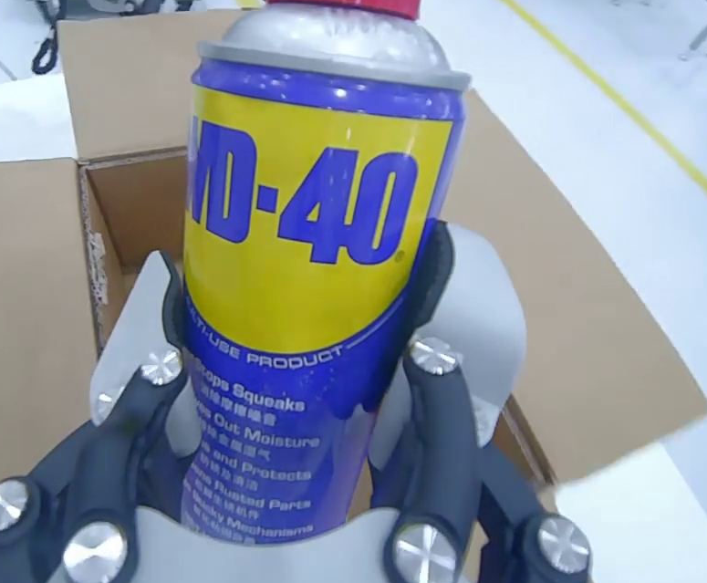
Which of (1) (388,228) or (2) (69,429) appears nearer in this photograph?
(1) (388,228)

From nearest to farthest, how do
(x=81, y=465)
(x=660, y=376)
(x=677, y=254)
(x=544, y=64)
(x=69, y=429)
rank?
(x=81, y=465) < (x=69, y=429) < (x=660, y=376) < (x=677, y=254) < (x=544, y=64)

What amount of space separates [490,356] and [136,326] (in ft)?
0.246

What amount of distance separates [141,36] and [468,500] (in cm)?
39.0

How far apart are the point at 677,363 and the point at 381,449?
299 mm

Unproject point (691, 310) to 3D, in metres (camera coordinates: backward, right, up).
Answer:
(-1.550, 1.093, -0.063)

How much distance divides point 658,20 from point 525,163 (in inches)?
128.49

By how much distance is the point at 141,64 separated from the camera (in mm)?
312

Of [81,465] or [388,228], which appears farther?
[388,228]

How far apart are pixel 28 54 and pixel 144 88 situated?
1360 mm

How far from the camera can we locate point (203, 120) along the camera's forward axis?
81 millimetres

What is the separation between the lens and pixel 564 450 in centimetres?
28.2

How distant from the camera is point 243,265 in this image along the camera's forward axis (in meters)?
0.088

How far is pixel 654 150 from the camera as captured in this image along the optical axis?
77.51 inches

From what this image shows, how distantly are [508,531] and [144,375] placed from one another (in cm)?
7.1

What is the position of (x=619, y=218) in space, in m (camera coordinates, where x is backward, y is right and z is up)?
(-1.685, 0.950, 0.262)

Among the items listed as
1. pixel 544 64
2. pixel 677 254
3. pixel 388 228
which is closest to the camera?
pixel 388 228

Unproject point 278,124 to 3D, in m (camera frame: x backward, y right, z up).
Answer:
(-0.074, -0.014, 0.029)

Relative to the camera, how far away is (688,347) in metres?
1.469

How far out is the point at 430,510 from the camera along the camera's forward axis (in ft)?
0.218

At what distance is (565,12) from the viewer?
245.4 cm

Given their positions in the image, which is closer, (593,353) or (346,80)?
(346,80)

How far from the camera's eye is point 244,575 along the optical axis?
0.055m
